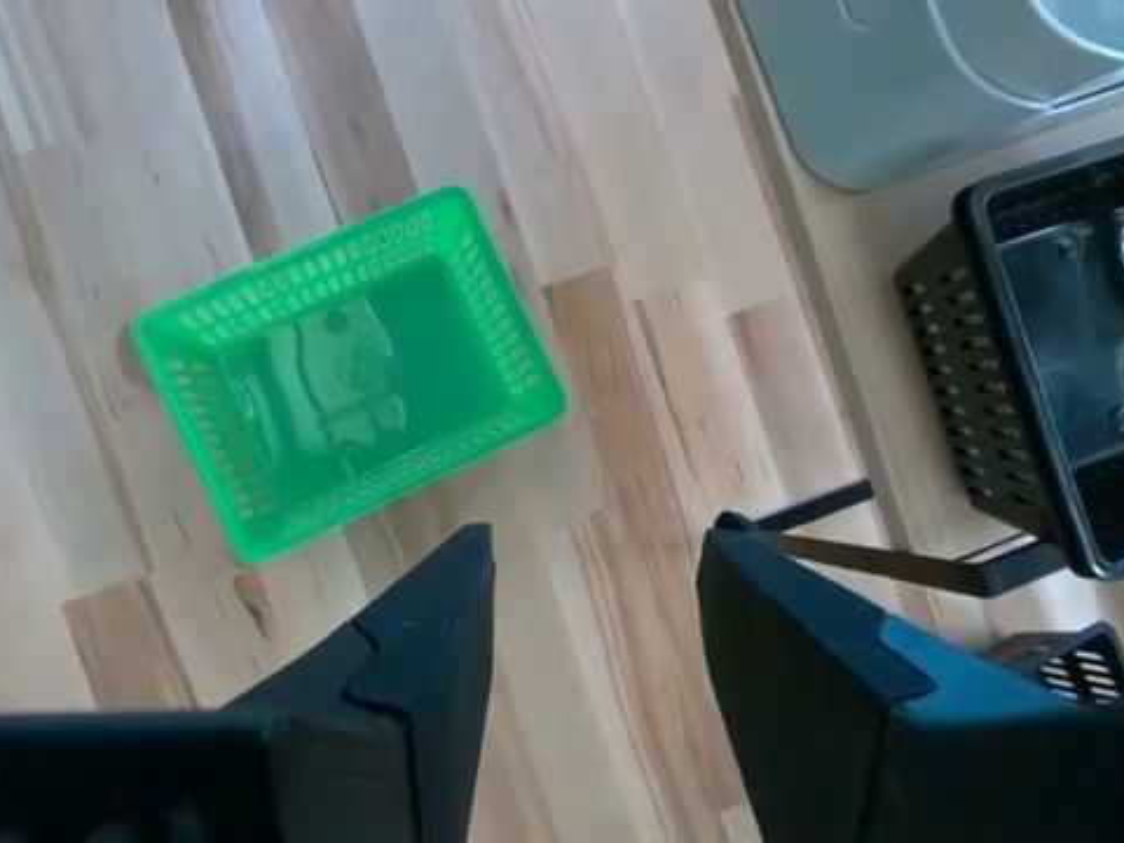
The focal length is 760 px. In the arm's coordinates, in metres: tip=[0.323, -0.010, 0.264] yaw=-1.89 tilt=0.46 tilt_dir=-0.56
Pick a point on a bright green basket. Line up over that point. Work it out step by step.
Bright green basket: pixel (352, 366)
Where the gripper would land: (483, 509)
Error right in the picture ~ -0.066 m
Error up in the picture ~ 0.070 m
Picture right, in the arm's axes = (cos(yaw), sin(yaw)) = (cos(-1.89), sin(-1.89)) = (-0.314, -0.949)
Picture up, in the arm's axes = (-sin(yaw), cos(yaw)) = (0.949, -0.314)
Move = error right * picture right + error up * picture up = -0.066 * (-0.314, -0.949) + 0.070 * (0.949, -0.314) = (0.087, 0.041) m
Target = tip + move = (0.323, -0.010) + (0.087, 0.041) = (0.410, 0.031) m
Length of the move = sqrt(0.087**2 + 0.041**2) = 0.096 m
Lined up before moving (within 0.02 m)? 0.096 >= 0.02, so no
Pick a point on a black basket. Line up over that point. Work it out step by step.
Black basket: pixel (1085, 284)
Where the gripper would land: (483, 509)
Error right in the picture ~ 0.199 m
Error up in the picture ~ 0.080 m
Picture right, in the arm's axes = (cos(yaw), sin(yaw)) = (cos(-1.89), sin(-1.89)) = (-0.314, -0.949)
Picture up, in the arm's axes = (-sin(yaw), cos(yaw)) = (0.949, -0.314)
Move = error right * picture right + error up * picture up = 0.199 * (-0.314, -0.949) + 0.080 * (0.949, -0.314) = (0.013, -0.214) m
Target = tip + move = (0.323, -0.010) + (0.013, -0.214) = (0.336, -0.224) m
Length of the move = sqrt(0.013**2 + (-0.214)**2) = 0.214 m
Lined up before moving (within 0.02 m)? 0.214 >= 0.02, so no
